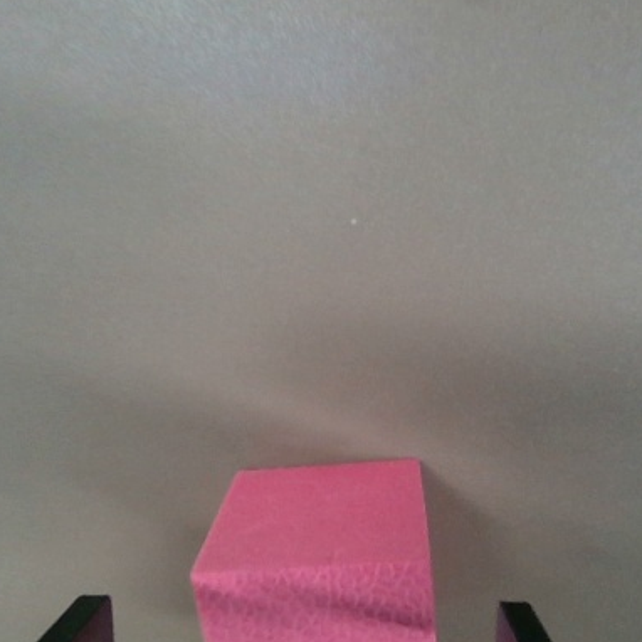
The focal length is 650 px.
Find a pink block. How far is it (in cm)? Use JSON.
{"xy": [313, 565], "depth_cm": 16.2}
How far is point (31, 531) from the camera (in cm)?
23.0
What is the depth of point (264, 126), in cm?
18.3
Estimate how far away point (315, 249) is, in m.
0.19
